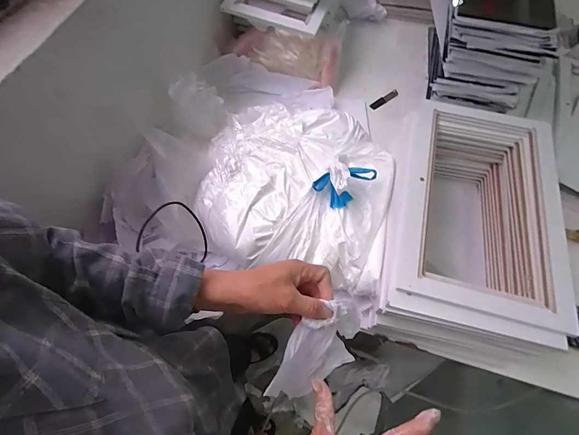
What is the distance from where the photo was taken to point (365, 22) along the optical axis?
1.066 metres

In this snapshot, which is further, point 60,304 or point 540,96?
point 540,96

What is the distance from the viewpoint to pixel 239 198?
2.099ft

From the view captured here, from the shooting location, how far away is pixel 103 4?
0.647 metres

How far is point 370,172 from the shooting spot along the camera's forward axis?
608mm

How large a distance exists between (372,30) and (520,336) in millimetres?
966

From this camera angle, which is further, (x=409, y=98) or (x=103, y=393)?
(x=409, y=98)

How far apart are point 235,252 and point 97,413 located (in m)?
0.377

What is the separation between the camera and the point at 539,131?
0.647 meters

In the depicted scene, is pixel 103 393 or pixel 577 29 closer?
pixel 103 393

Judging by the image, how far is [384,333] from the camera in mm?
602

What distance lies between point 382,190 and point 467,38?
37.5cm

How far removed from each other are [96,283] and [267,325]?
1050 millimetres

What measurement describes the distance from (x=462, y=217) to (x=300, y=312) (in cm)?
55.1

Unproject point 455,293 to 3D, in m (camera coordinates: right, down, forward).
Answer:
(0.252, 0.116, 0.495)

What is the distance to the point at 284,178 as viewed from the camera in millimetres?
650

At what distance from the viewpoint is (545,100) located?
33.85 inches

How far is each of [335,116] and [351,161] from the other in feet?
0.416

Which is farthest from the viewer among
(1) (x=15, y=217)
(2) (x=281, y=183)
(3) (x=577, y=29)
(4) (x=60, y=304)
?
(3) (x=577, y=29)

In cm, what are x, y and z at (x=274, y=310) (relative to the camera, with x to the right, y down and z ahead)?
(-1.8, 10.9, 38.2)

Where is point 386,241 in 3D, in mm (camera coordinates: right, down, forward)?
(177, 43, 595)

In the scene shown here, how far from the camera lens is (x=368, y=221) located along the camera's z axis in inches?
23.94

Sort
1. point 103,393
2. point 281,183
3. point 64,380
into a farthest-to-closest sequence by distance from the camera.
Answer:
point 281,183 > point 103,393 > point 64,380
